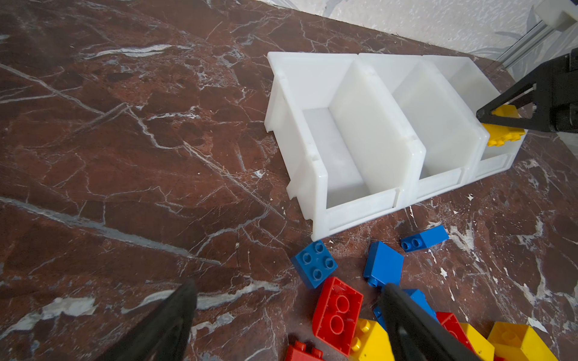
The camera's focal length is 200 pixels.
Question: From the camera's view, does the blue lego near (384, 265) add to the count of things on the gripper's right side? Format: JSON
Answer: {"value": "yes"}

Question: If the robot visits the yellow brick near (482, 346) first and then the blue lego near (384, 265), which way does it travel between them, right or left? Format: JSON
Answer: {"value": "left"}

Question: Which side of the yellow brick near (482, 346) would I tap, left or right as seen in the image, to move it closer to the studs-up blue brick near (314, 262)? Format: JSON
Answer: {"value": "right"}

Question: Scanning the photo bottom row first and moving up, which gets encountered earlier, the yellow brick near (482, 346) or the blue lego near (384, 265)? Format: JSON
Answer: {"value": "the yellow brick"}

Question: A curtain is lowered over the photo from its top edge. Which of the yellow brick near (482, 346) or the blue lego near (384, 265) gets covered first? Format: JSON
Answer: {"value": "the blue lego"}

